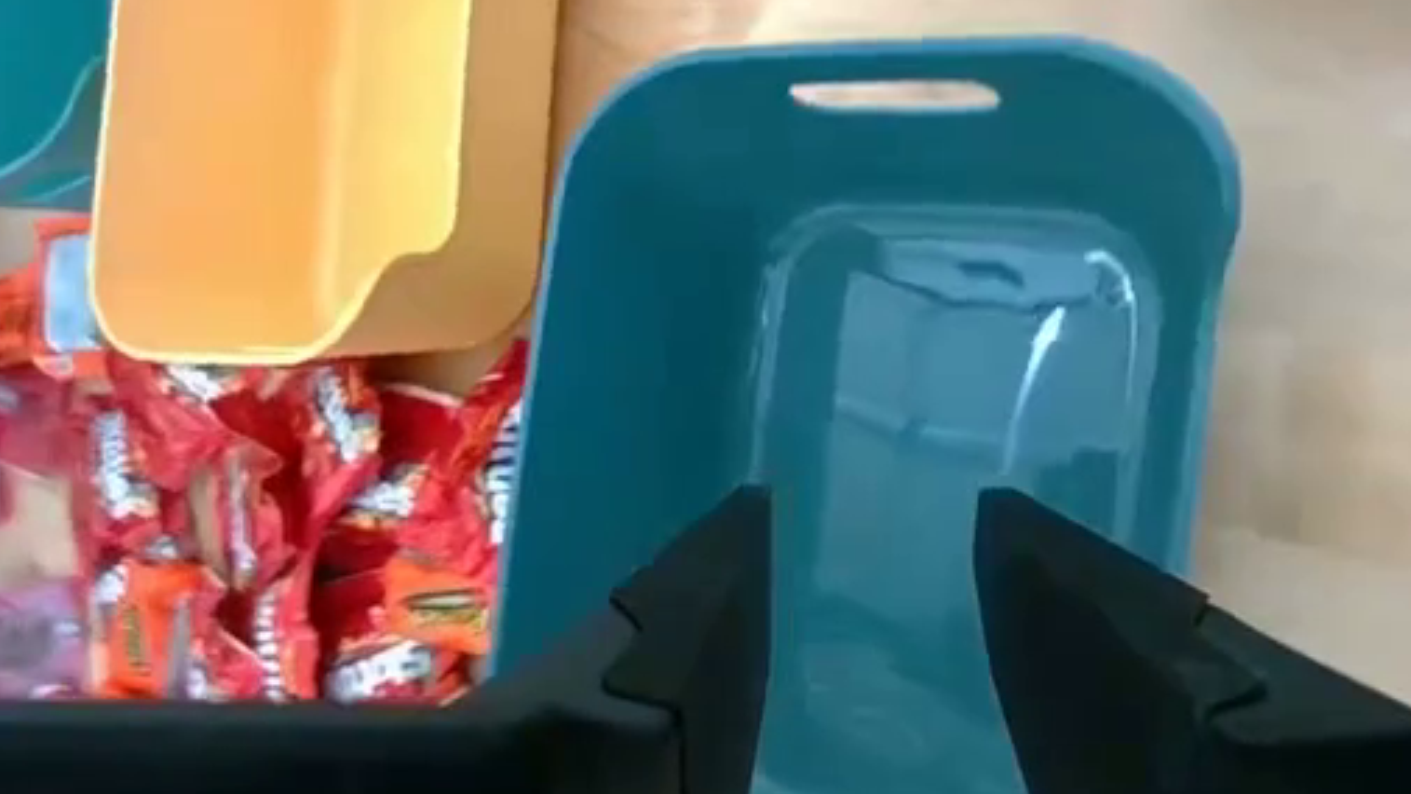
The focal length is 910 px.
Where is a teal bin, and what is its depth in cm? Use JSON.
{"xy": [878, 306], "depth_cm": 25.4}
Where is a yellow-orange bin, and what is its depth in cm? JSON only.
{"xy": [319, 197], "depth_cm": 36.3}
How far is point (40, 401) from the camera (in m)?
0.45
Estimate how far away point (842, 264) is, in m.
0.26
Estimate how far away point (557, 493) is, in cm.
21.8
